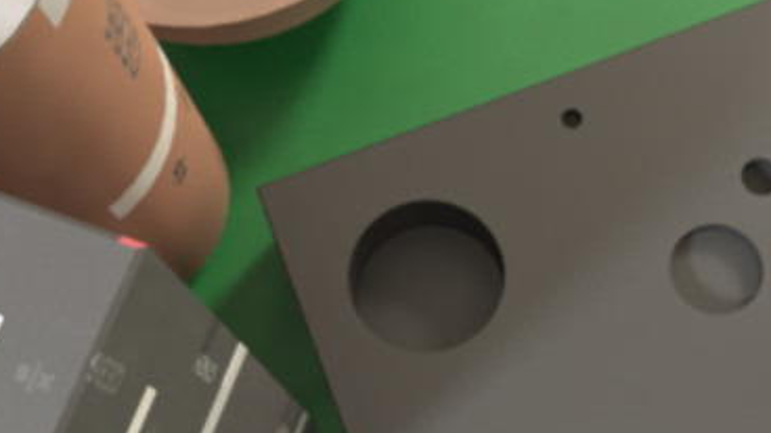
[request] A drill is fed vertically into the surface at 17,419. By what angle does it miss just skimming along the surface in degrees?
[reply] roughly 90°
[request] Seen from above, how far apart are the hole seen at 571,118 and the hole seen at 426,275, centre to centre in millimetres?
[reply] roughly 44 millimetres
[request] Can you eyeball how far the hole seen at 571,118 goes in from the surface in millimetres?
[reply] roughly 5 millimetres
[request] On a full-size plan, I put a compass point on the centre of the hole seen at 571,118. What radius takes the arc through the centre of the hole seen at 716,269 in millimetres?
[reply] roughly 42 millimetres
